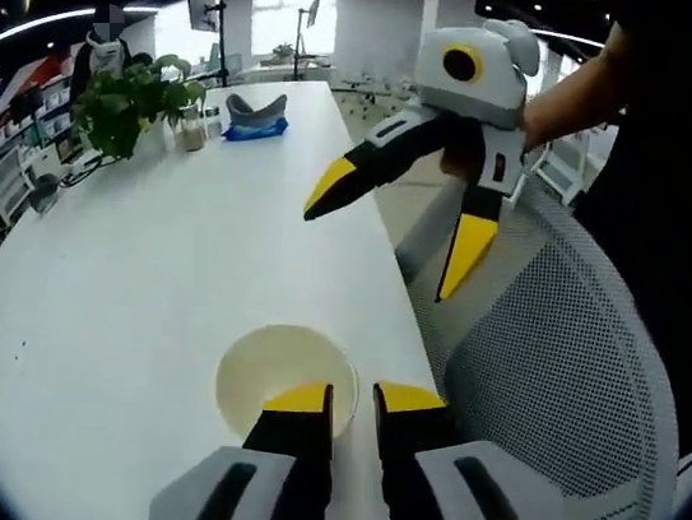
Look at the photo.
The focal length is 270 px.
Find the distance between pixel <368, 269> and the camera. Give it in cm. 33.5 cm
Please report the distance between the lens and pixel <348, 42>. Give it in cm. 395.4 cm
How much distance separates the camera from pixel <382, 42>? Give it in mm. 3961 mm
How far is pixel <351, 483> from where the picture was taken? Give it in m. 0.164 m
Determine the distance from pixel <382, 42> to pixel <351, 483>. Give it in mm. 5861 mm
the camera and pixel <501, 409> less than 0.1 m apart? no
